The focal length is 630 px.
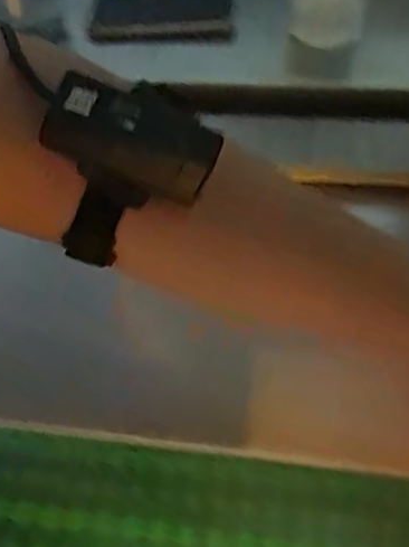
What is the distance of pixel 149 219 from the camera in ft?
1.02

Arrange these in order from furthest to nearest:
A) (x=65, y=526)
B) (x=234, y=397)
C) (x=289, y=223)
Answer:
(x=234, y=397), (x=65, y=526), (x=289, y=223)

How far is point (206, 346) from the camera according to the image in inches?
23.93

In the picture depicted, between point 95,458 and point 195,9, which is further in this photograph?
point 195,9

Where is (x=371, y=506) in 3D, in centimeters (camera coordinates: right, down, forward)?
(10.2, 14.2, 40.9)

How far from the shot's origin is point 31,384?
665 mm

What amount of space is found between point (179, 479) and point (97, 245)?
0.18 m

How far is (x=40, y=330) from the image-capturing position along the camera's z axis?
2.142ft

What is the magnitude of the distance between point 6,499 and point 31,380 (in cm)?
25.6

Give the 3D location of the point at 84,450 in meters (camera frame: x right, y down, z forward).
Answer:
(-0.081, 0.118, 0.434)

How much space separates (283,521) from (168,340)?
25.0cm

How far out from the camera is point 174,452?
43.1 centimetres

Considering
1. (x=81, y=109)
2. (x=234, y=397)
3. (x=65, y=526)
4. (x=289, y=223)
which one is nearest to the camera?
(x=81, y=109)

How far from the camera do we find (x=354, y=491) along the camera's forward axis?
41.4 centimetres

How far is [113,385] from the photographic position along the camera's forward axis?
656 mm

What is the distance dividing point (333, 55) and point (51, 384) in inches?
17.61

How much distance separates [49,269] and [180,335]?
146 millimetres

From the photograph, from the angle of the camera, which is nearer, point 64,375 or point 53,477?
point 53,477

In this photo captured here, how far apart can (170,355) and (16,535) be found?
0.826ft

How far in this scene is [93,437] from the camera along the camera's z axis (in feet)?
1.45

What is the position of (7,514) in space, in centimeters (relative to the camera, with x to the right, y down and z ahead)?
(-12.6, 15.2, 41.2)

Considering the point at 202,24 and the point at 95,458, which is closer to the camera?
the point at 95,458

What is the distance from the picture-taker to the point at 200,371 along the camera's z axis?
62.3 cm
